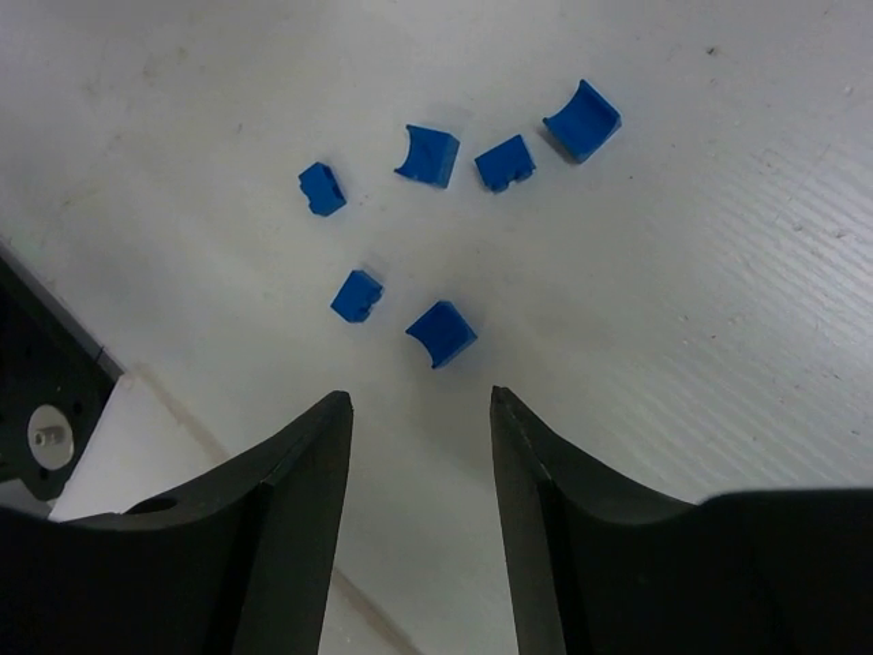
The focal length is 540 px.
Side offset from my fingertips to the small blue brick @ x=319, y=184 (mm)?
left: 36

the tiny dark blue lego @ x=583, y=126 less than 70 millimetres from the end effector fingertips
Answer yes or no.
No.

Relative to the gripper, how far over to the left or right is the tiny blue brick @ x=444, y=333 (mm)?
right: 7

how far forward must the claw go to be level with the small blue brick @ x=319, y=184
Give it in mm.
79

